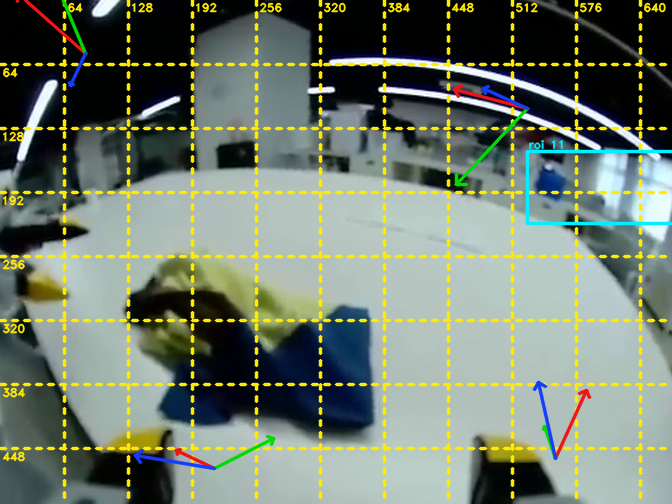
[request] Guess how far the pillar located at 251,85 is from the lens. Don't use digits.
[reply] Two hundred fifty-three centimetres.
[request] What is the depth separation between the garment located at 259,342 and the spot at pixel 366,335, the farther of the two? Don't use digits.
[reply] Six centimetres.
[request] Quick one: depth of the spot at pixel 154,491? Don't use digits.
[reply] Five centimetres.
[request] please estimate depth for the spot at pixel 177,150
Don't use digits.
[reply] Three hundred eighty-seven centimetres.
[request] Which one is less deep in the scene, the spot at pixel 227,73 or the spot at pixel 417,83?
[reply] The spot at pixel 227,73.
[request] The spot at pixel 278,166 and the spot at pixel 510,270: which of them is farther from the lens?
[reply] The spot at pixel 278,166.
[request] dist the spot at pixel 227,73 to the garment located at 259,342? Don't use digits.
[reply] Three hundred thirty-eight centimetres.
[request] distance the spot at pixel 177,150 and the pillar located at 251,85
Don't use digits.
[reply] Two hundred thirteen centimetres.
